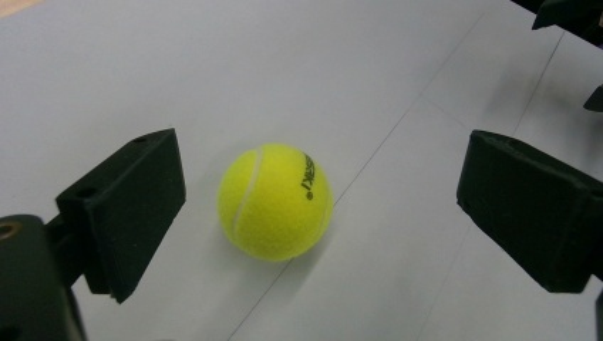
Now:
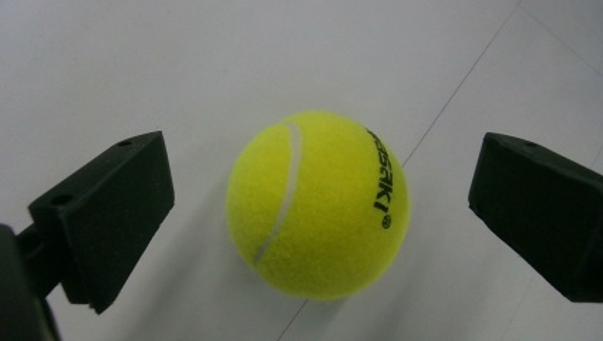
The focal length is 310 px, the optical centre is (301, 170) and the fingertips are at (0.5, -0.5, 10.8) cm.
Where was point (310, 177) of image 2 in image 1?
[265, 169]
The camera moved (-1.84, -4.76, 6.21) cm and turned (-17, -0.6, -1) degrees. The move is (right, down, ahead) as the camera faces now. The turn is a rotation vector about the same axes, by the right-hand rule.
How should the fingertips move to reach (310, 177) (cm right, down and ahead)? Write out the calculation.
In image 1: (265, 169)
Lens distortion: small
Corrected for the turn = (265, 169) rotated by (17, 0.6, 1) degrees = (268, 74)
Shift in y = 74 - 177 = -103 px
Pixels from centre = 74 - 170 = -96 px
Depth = (focal length × move down - pixels from centre × move ahead) / shift = (310 × (-4.76) - (-96) × 6.21) / (-103) = (-1475.6 - (-596.16)) / (-103) = -879.44 / (-103) = 8.5 cm
Right of the camera = (x - centre x) × depth / focal length = (310 - 301) × 8.5 / 310 = 0.2 cm
Down from the camera = (y - centre y) × depth / focal length = (177 - 170) × 8.5 / 310 = 0.2 cm
Offset = (right, down, depth) - fingertips = (0.2, 0.2, 8.5) - (0.5, -0.5, 10.8) = (-0.3, 0.7, -2.3) cm
If I closed now, would that point be between the fingertips? yes
